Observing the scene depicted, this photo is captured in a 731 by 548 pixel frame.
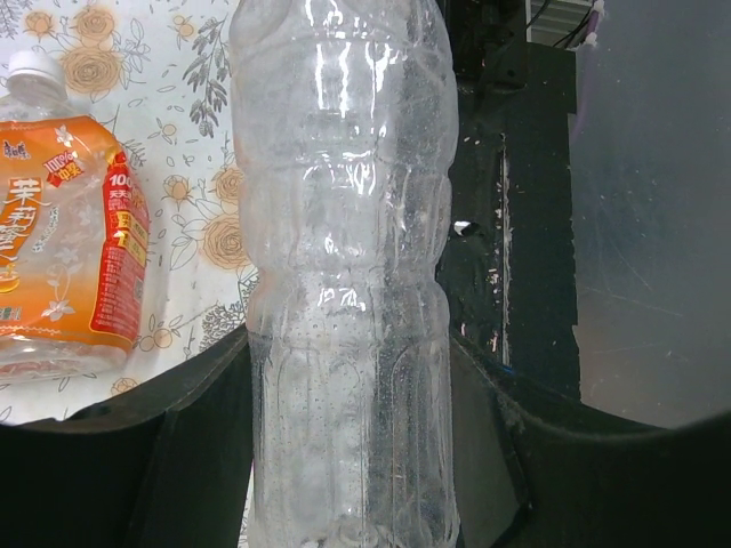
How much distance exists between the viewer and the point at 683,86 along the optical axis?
0.394 m

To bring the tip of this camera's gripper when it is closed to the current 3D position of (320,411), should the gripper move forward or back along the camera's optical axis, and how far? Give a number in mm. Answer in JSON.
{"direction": "back", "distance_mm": 48}

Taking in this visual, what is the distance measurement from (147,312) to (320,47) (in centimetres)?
24.0

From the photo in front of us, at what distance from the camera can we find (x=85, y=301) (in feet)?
0.721

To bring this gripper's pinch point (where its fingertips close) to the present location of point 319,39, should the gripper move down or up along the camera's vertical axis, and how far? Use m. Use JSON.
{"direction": "up", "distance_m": 0.071}

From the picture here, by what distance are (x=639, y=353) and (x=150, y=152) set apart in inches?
14.99

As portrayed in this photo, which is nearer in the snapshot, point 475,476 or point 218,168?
point 475,476

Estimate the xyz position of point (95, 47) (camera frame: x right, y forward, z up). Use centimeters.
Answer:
(-19.7, 33.3, 17.4)

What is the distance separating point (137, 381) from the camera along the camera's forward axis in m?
0.277

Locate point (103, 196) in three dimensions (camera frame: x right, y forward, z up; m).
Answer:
(-0.143, 0.251, 0.046)

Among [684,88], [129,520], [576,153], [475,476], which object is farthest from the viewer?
[684,88]

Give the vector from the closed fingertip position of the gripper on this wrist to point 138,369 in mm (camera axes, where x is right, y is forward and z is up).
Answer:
(-135, 129, -39)

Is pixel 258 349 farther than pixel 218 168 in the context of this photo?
No

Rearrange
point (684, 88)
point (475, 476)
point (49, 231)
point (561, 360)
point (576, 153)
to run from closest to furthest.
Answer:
point (475, 476) → point (49, 231) → point (561, 360) → point (576, 153) → point (684, 88)

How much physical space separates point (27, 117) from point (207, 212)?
0.113 meters

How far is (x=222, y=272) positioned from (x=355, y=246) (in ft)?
0.733

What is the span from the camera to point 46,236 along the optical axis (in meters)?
0.239

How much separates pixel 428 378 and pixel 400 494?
27 mm

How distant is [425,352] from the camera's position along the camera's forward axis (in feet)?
0.343

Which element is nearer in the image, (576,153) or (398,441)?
(398,441)

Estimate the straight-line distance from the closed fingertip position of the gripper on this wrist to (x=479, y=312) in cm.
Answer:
19.1

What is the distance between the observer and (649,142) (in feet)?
1.227

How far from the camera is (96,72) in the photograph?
32.8cm

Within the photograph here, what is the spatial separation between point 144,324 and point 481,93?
31.2 centimetres

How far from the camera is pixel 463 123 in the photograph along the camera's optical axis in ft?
1.177

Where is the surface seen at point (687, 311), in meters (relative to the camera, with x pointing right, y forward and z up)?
(0.252, 0.337, -0.025)

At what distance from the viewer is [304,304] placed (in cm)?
10.1
